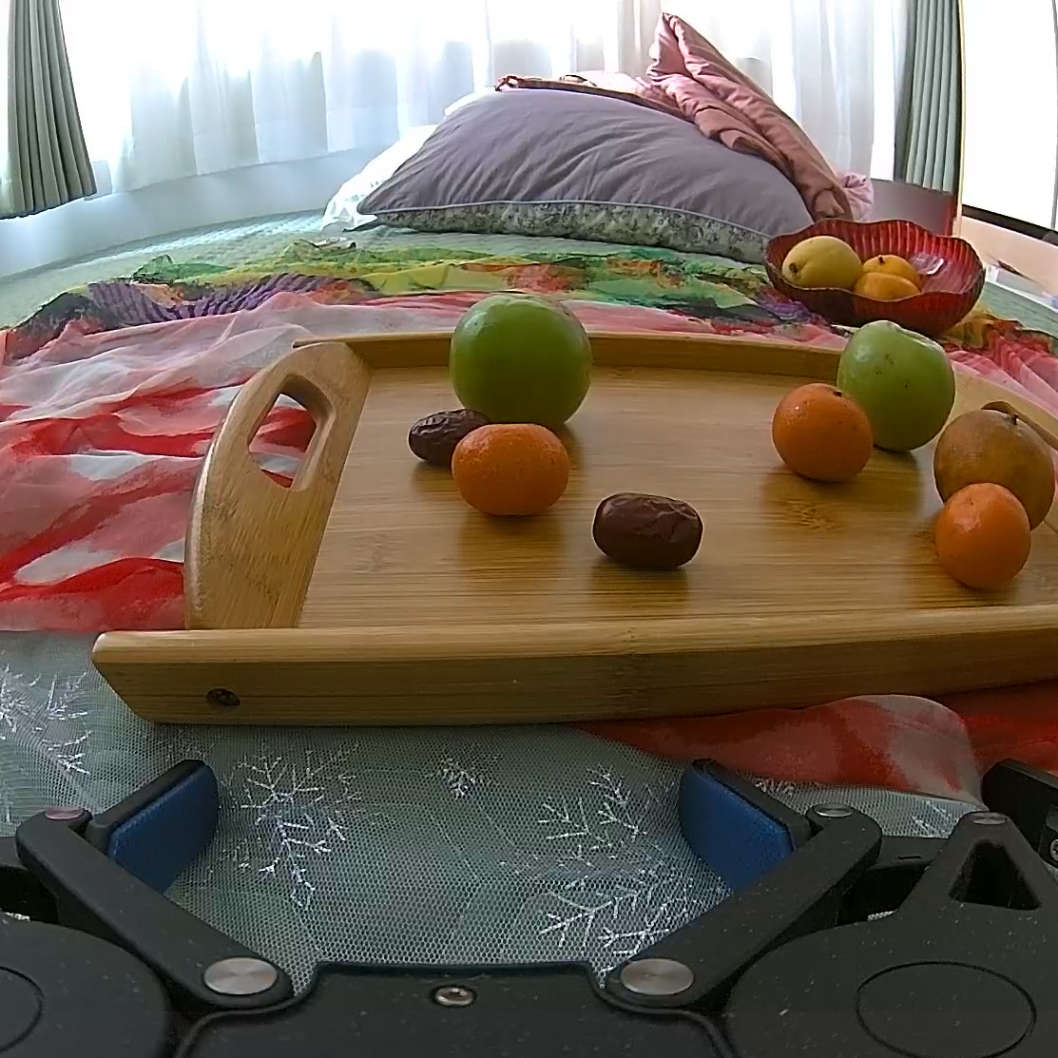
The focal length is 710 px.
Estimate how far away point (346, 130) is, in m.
1.358
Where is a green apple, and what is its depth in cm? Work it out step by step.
Location: (522, 357)
Edges: (449, 351), (590, 367)
Span in the image = sqrt((590 - 449)**2 + (367 - 351)**2) = 142 px
Real span ~ 5.5 cm
Distance = focal length * real span / span in the image = 710 * 5.5 / 142 = 27.5 cm
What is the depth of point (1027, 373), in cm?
37.9
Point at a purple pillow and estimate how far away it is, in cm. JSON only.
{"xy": [516, 161], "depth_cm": 86.1}
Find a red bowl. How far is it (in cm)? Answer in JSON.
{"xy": [950, 268], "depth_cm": 48.4}
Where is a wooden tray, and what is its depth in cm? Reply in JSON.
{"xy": [353, 594], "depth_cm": 19.4}
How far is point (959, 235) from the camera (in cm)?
125.0
